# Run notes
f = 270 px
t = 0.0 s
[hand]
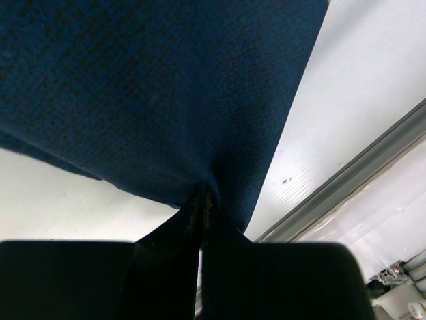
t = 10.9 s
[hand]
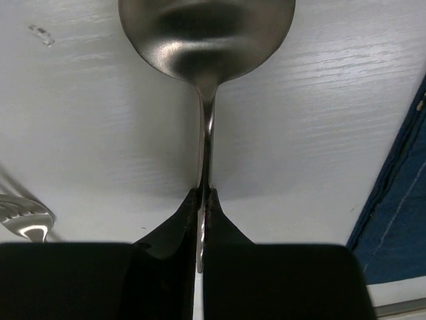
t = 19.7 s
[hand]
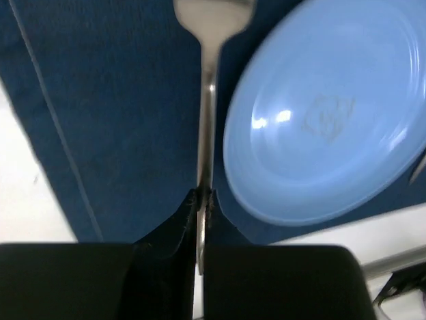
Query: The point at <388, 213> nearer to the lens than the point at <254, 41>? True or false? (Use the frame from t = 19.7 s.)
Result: false
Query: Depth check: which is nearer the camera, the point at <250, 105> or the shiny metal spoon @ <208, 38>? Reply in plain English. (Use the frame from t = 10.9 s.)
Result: Of the point at <250, 105> and the shiny metal spoon @ <208, 38>, the one in front from the camera's view is the shiny metal spoon @ <208, 38>.
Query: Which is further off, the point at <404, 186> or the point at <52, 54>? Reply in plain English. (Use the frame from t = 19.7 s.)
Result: Of the two, the point at <404, 186> and the point at <52, 54>, the farther is the point at <404, 186>.
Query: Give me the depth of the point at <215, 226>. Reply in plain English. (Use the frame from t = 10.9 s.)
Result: The point at <215, 226> lies at roughly 93 mm from the camera.
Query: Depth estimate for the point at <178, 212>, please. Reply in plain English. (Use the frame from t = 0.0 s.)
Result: By my estimate, the point at <178, 212> is 108 mm from the camera.
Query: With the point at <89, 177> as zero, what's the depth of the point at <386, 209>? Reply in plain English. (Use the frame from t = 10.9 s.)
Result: The depth gap between the point at <89, 177> and the farther point at <386, 209> is 49 mm.
